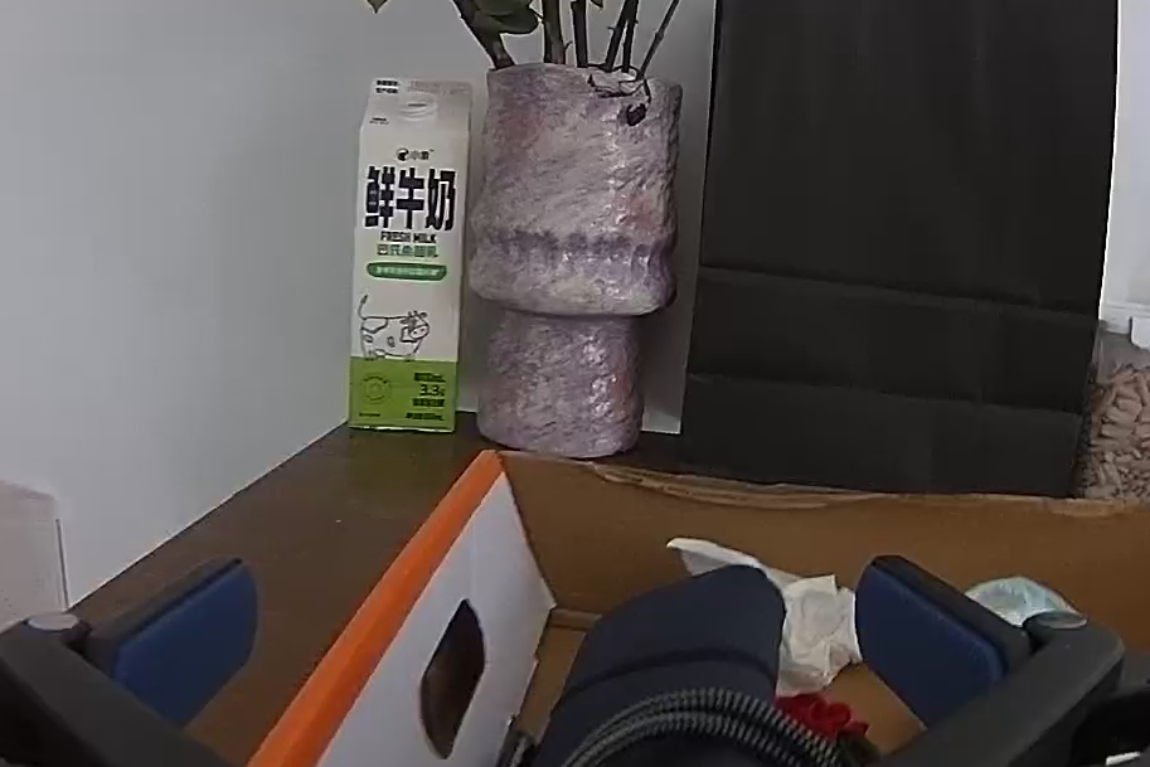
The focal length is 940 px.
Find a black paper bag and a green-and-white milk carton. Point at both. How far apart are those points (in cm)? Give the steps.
Black paper bag: at (912, 135), depth ~ 53.1 cm
Green-and-white milk carton: at (408, 174), depth ~ 59.9 cm
Difference across the image ~ 31.0 cm
Depth difference = 59.9 - 53.1 = 6.8 cm
Straight-line distance = sqrt(difference across the image**2 + depth difference**2) = sqrt(31.0**2 + 6.8**2) = 31.7 cm
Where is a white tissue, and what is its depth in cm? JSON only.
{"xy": [820, 641], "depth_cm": 31.6}
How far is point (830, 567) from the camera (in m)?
0.347
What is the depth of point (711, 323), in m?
0.560
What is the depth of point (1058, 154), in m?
0.503
